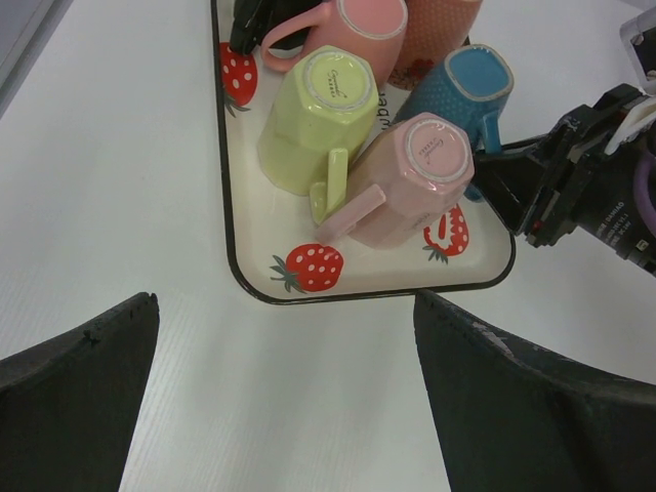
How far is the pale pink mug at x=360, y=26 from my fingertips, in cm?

26.0 cm

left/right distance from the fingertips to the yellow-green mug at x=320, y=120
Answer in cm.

2.3 cm right

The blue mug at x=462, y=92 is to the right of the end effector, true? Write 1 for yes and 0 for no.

1

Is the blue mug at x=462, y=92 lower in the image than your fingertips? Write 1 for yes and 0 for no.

0

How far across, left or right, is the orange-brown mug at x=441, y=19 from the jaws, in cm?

13.0 cm right

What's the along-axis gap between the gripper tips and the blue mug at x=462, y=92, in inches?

8.5 in

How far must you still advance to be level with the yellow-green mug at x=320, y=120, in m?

0.173 m

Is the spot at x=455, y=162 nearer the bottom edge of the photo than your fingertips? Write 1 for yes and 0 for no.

0

